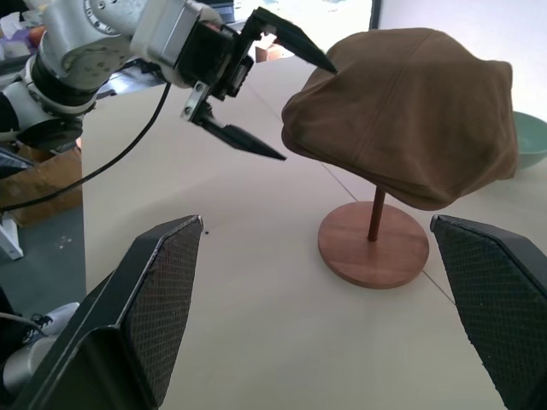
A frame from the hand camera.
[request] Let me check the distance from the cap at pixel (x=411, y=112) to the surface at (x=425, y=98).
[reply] It's about 1.6 cm.
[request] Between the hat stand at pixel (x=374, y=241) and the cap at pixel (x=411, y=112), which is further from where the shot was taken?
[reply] The hat stand is the farther one.
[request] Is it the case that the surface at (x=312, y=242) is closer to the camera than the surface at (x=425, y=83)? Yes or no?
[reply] no
